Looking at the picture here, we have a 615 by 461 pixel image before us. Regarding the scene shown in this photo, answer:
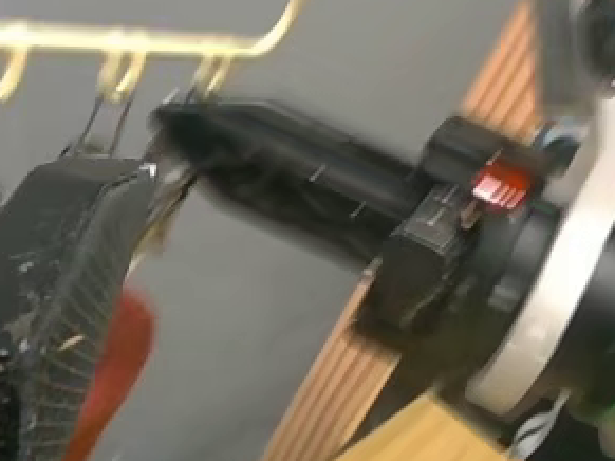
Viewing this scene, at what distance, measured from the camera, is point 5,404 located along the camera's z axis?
6.3cm

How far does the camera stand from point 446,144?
0.590ft

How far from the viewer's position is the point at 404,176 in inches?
7.23

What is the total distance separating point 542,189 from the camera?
175mm

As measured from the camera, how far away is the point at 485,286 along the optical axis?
17.1cm

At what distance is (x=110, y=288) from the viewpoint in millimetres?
85

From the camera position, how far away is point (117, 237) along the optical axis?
0.276 ft

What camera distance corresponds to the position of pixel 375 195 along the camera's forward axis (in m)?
0.180

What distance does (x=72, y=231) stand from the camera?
7.5 cm
